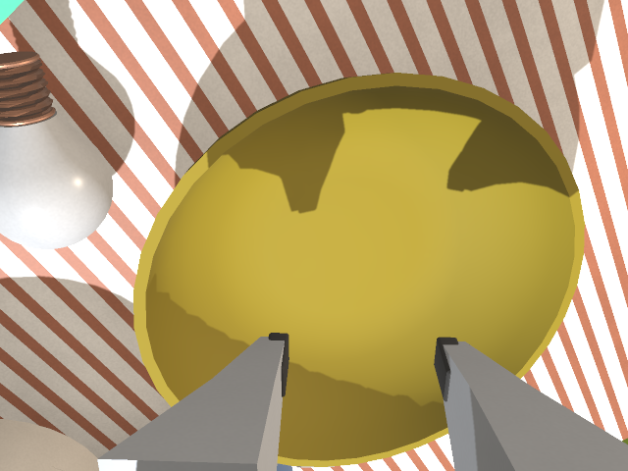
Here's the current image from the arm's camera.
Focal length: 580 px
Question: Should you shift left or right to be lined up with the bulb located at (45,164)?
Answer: left

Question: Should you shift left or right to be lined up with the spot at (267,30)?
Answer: left

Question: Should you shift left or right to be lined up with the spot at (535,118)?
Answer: right

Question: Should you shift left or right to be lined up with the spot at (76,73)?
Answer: left

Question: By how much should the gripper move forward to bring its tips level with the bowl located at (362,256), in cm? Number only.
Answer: 4.6

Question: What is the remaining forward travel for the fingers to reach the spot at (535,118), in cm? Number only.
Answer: 5.9

